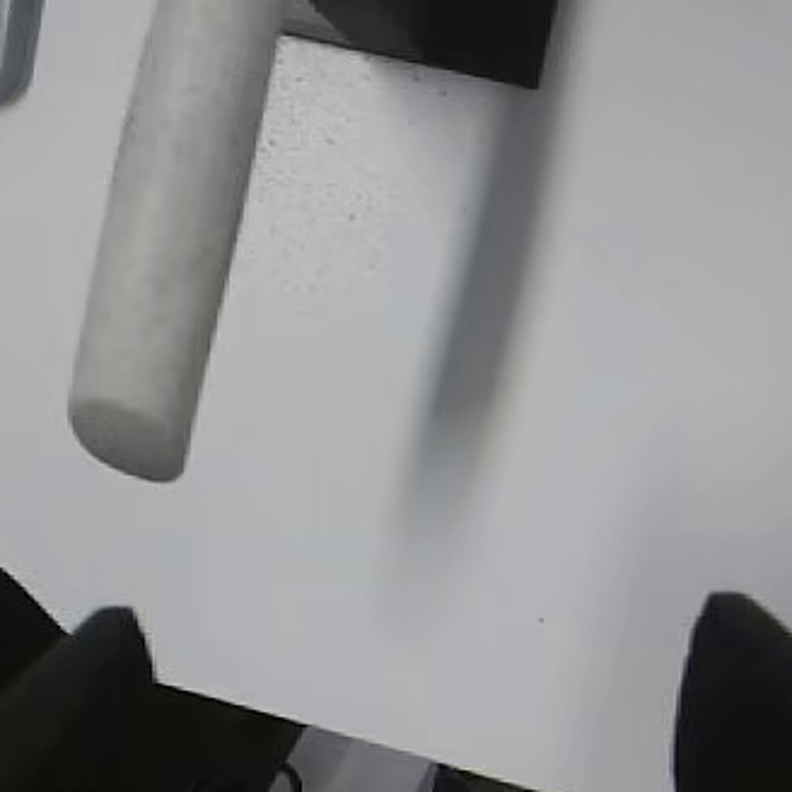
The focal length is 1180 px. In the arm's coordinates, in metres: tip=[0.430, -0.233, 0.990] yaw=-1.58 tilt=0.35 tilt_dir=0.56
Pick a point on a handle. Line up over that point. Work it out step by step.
Handle: at (199, 95)
Where the gripper would land: (553, 444)
Gap right in the picture ≈ -0.042 m
Gap up in the picture ≈ 0.070 m
Picture right, in the arm's axes = (cos(yaw), sin(yaw)) = (cos(-1.58), sin(-1.58)) = (-0.009, -1.000)
Picture up, in the arm's axes = (-sin(yaw), cos(yaw)) = (1.000, -0.009)
Move = gap right * picture right + gap up * picture up = -0.042 * (-0.009, -1.000) + 0.070 * (1.000, -0.009) = (0.070, 0.041) m
Target = tip + move = (0.430, -0.233) + (0.070, 0.041) = (0.500, -0.192) m
Distance to move = sqrt(0.070^2 + 0.041^2) = 0.081 m
Lined up to begin with (within 0.02 m)? 0.081 >= 0.02, so no
